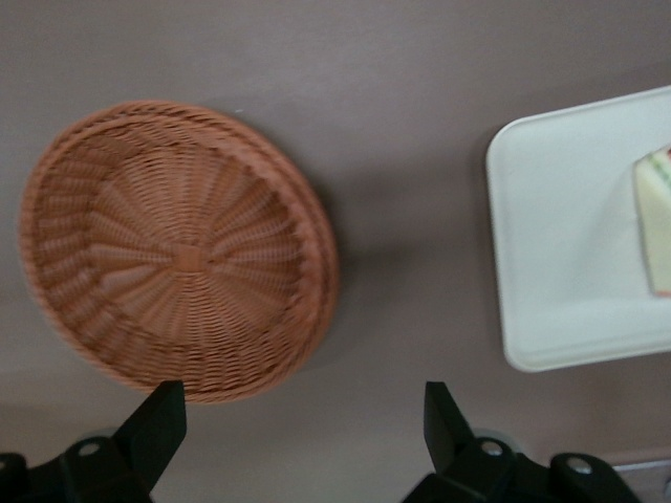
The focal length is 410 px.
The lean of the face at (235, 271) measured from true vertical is 89°.
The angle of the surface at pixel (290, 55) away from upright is 90°.
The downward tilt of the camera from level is 71°.
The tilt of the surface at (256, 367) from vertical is 33°.
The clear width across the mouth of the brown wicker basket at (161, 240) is 27.2 cm.
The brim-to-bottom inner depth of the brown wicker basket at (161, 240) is 4.6 cm.
